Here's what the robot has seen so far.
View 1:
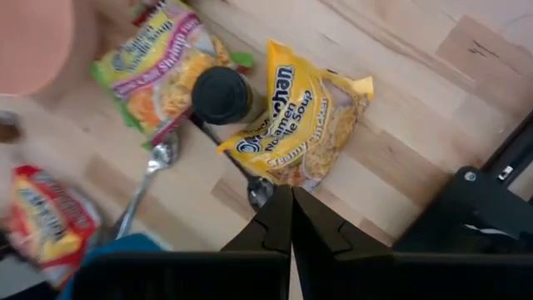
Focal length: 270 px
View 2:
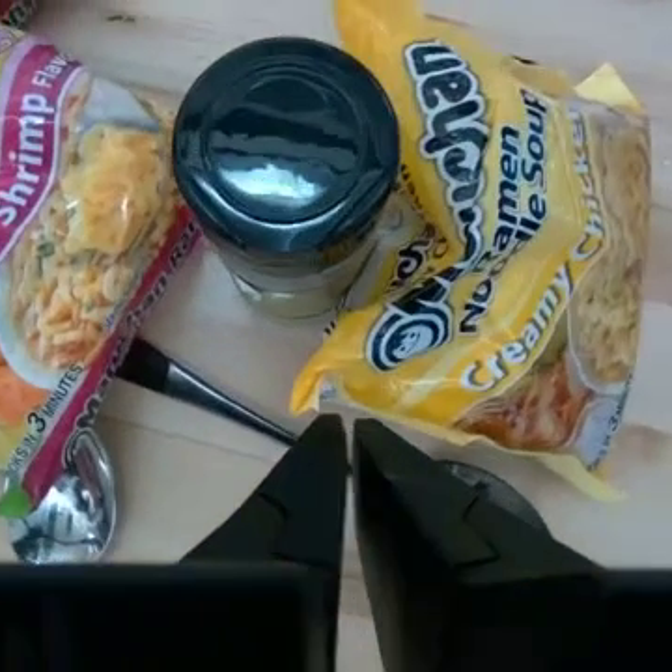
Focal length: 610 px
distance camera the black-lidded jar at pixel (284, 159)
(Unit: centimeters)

Roughly 11.3 cm

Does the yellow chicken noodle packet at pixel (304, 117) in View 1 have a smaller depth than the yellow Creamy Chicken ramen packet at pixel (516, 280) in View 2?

No

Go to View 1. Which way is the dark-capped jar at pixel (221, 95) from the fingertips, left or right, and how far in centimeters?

Left 4.4 cm

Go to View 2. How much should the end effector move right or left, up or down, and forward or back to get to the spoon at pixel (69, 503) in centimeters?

Left 7.9 cm; down 5.7 cm; forward 6.1 cm

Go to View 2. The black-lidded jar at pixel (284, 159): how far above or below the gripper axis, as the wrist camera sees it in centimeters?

Up 4.7 cm

